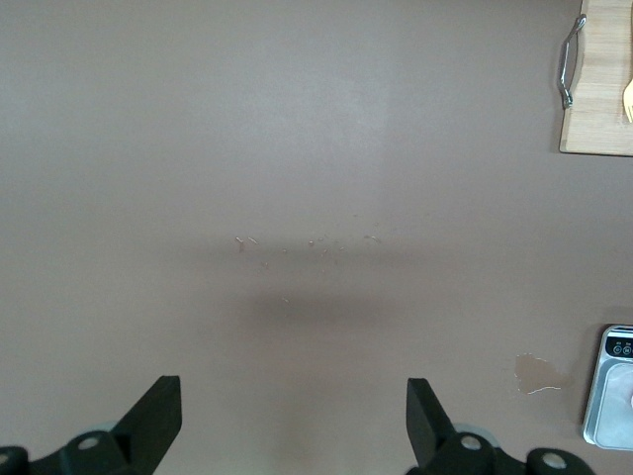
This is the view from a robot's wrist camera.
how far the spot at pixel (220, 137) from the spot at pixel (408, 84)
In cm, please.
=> 27.4 cm.
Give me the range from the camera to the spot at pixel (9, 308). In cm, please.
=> 59.5 cm.
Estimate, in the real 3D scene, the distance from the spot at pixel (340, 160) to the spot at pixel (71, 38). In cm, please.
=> 40.5 cm.
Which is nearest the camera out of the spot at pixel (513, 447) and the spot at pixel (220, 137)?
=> The spot at pixel (220, 137).
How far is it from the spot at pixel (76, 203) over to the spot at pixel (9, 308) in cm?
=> 20.7 cm.
